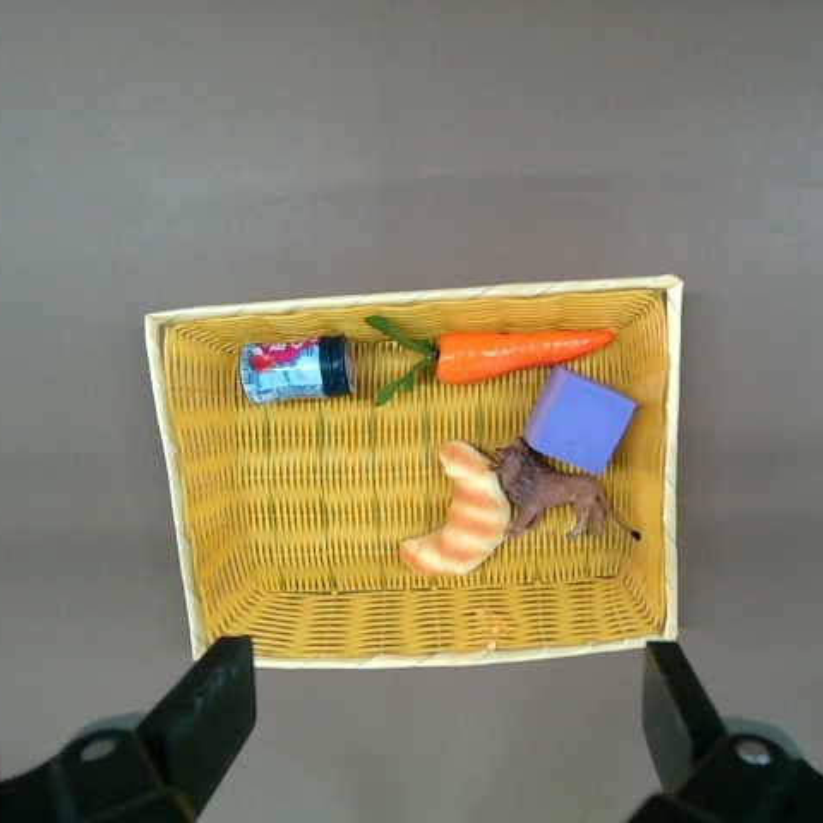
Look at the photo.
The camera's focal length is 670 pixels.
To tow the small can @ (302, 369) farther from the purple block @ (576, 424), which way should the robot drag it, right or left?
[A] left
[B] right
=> [A] left
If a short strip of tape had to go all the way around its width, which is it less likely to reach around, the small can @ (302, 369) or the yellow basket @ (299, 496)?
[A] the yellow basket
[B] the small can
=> [A] the yellow basket
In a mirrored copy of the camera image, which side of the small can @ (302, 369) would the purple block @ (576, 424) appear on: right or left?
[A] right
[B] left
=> [B] left
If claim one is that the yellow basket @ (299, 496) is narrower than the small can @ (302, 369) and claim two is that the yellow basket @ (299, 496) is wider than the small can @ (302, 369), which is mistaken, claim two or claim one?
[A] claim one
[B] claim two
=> [A] claim one
